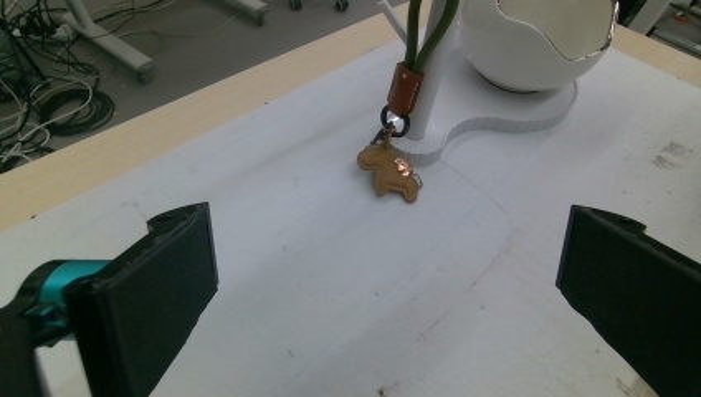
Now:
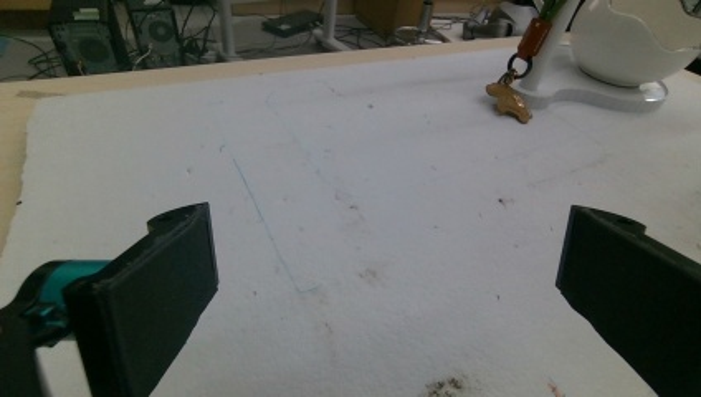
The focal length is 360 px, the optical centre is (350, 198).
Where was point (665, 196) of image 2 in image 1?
hidden
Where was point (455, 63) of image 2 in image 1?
[323, 98]
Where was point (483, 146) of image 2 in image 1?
[359, 273]
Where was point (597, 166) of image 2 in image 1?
[503, 260]
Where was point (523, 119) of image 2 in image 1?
[410, 197]
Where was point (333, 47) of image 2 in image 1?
out of view
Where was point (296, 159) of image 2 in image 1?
out of view
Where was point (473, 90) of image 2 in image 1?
[347, 150]
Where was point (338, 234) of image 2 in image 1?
out of view
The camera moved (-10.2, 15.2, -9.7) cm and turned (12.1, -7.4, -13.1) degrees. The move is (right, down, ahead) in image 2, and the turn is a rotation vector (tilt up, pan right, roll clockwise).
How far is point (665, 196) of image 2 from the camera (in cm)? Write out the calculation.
Match in image 1: hidden, so can't triangulate
Depth by eye ≈ 30.3 cm
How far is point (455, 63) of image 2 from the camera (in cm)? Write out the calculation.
Match in image 1: (323, 98)
Lens distortion: small
Without the rotation = (323, 98) rotated by (-12.1, 7.4, 13.1) degrees = (384, 178)
Disparity in y = 178 − 63 = 115 px
Pixels from centre = 178 − 198 = -20 px
Depth = (focal length × move down − pixels from centre × move ahead) ÷ disparity = (360 × 15.2 − (-20) × (-9.7)) ÷ 115 = (5472 − 194) ÷ 115 = 5278 ÷ 115 = 45.9 cm
